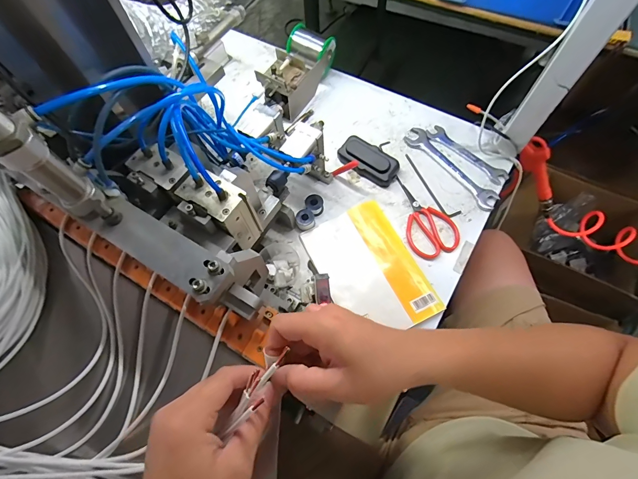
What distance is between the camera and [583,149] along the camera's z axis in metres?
1.132

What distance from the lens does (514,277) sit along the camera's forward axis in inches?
22.91

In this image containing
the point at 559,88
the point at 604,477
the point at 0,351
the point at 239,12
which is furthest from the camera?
the point at 239,12

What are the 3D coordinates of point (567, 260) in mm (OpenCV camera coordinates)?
(727, 62, 955)

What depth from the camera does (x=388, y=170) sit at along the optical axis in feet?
1.782

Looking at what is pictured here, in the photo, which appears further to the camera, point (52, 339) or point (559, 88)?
point (559, 88)

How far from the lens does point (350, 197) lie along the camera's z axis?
0.554m

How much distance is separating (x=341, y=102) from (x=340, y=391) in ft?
1.843

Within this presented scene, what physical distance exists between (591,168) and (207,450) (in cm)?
152.0

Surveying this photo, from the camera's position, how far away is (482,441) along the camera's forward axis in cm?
33.8

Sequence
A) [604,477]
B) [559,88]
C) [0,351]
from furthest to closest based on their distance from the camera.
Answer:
[559,88], [0,351], [604,477]

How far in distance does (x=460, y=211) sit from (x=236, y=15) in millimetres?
504

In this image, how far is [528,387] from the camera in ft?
0.917

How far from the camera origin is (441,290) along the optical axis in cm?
48.3

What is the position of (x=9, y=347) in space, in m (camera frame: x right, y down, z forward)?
(-0.316, 0.110, 0.332)

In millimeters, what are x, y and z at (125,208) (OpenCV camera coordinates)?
(-193, -31, 324)

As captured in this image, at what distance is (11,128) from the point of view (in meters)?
0.231

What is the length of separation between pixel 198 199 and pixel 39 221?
9.95 inches

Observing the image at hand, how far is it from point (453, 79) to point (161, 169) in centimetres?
141.1

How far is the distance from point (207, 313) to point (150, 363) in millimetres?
81

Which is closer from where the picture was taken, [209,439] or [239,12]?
[209,439]

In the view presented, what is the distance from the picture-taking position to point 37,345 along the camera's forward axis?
37.7 cm

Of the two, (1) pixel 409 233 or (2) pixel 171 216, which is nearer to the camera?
(2) pixel 171 216
